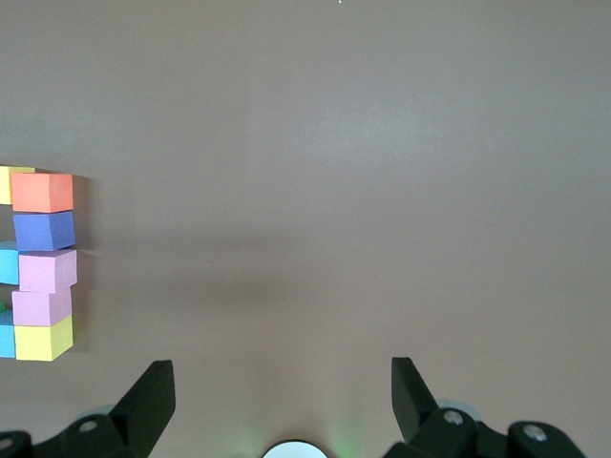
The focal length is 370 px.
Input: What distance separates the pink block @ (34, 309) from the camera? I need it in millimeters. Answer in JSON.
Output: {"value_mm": 612}
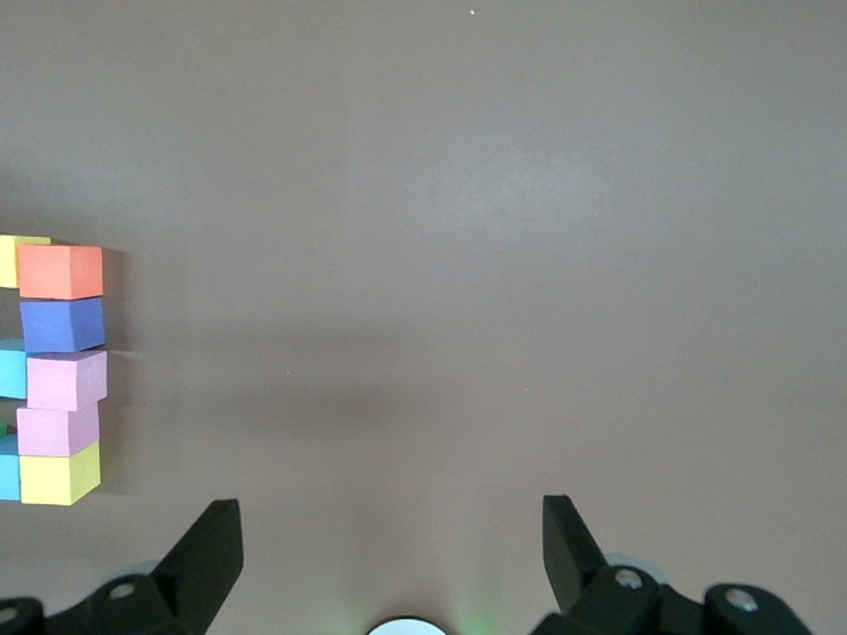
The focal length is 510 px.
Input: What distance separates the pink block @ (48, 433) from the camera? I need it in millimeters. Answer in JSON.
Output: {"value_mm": 613}
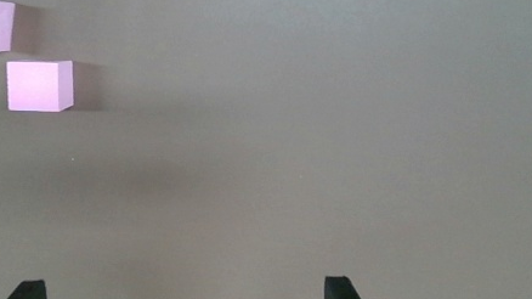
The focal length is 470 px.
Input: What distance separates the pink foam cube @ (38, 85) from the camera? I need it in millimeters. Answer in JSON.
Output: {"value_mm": 566}
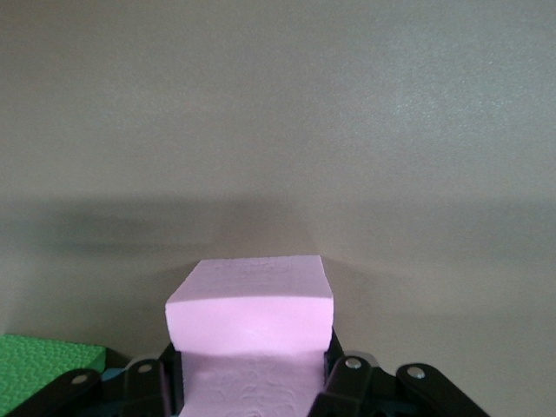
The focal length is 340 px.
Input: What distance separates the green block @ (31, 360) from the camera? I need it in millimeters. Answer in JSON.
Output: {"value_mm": 173}
